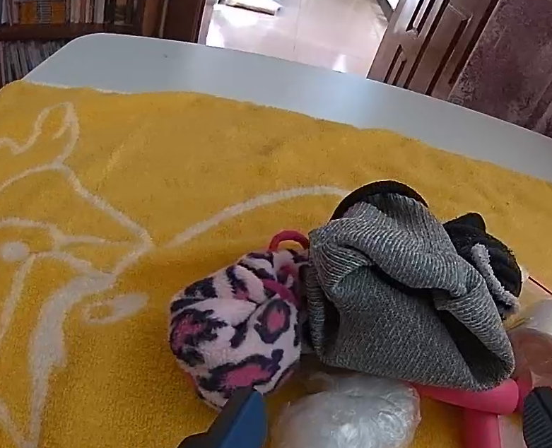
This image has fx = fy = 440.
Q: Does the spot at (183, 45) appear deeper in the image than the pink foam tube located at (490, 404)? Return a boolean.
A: True
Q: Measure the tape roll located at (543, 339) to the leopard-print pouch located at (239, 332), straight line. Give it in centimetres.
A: About 14.2 cm.
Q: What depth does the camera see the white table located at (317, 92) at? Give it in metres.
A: About 0.408 m.
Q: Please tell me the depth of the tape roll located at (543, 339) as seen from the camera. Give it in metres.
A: About 0.171 m.
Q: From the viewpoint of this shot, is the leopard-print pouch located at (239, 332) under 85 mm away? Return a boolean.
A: False
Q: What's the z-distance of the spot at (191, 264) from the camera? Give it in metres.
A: About 0.217 m.
